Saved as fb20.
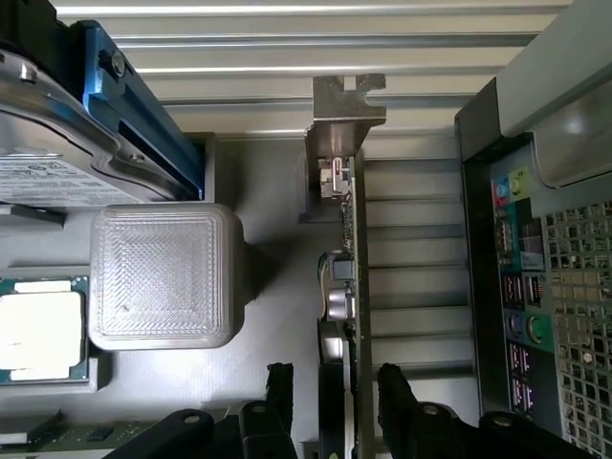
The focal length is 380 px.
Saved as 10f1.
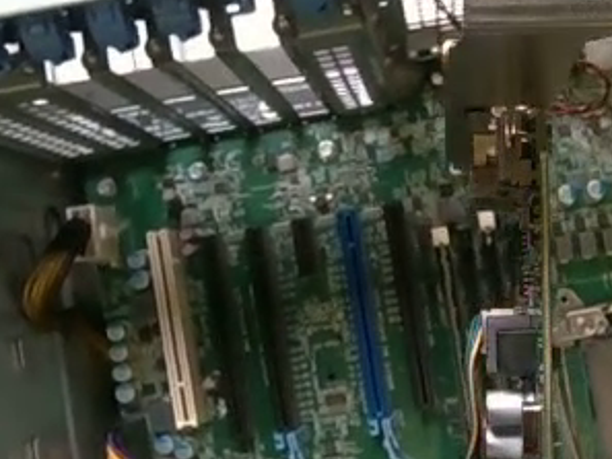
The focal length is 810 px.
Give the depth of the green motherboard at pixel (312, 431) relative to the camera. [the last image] Depth: 35.7 centimeters.
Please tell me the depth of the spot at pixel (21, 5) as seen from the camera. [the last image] Depth: 23.0 centimeters.
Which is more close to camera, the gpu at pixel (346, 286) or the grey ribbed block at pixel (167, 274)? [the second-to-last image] the grey ribbed block
